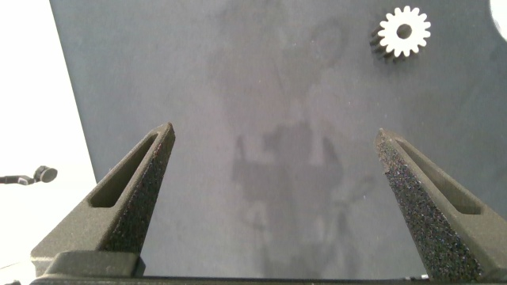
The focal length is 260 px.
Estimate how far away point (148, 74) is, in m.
0.33
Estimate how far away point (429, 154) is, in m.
0.30
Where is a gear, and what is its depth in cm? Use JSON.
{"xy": [400, 35], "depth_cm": 27.7}
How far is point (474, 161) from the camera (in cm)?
29.4
